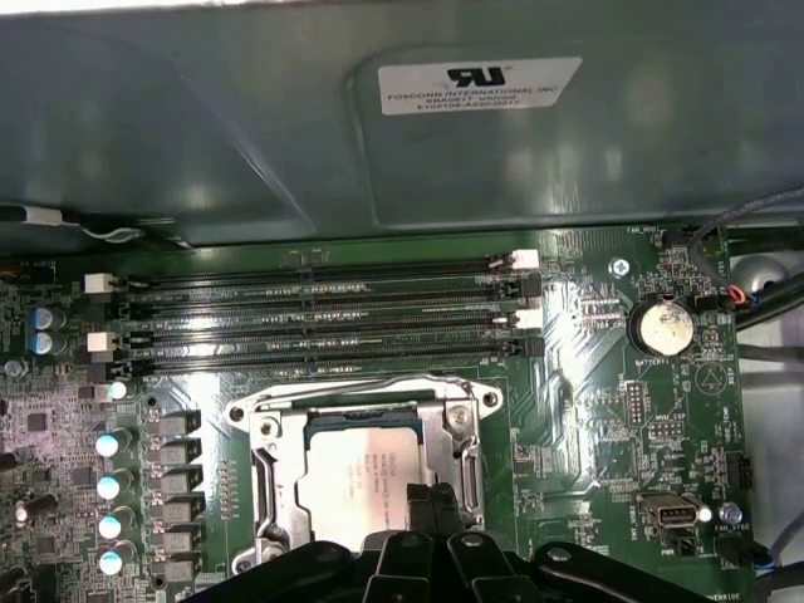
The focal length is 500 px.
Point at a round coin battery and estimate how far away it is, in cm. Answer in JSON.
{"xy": [662, 327], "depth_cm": 18.2}
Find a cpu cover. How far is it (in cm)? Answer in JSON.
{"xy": [446, 440], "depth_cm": 17.8}
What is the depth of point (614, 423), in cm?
18.6
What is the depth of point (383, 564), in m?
0.095
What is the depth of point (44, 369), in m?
0.184
